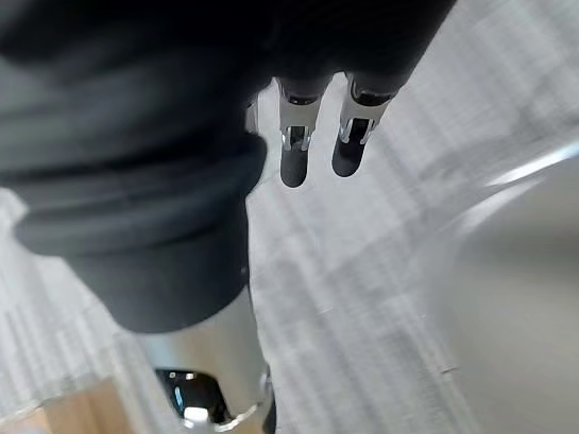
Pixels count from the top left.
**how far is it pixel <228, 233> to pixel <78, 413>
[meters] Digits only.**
1.036

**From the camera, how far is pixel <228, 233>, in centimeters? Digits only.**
7.2

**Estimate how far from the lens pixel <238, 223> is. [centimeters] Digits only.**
8.0

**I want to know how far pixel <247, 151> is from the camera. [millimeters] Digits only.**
68

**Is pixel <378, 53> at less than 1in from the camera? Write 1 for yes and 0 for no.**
0

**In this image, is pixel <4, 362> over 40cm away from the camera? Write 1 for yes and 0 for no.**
1

